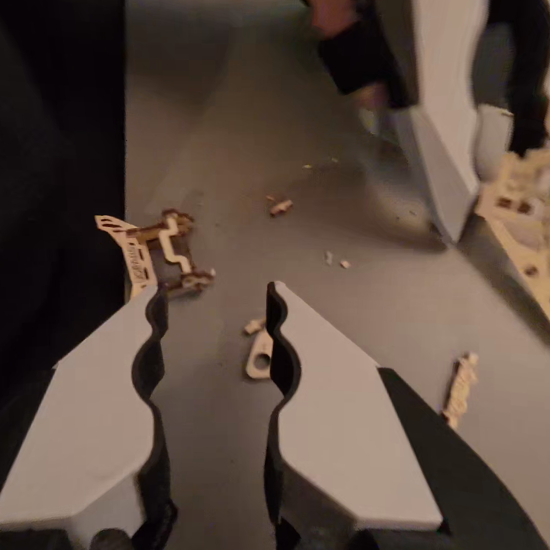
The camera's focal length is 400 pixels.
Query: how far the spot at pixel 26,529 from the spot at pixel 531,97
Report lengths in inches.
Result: 8.2 inches
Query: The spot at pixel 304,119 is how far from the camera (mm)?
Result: 226 millimeters
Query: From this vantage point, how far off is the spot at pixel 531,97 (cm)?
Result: 17.6 centimeters
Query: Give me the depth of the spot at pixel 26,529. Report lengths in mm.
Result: 51 millimeters
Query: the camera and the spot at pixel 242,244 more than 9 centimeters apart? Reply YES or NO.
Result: YES
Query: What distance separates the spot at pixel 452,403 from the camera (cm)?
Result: 17.0 centimeters
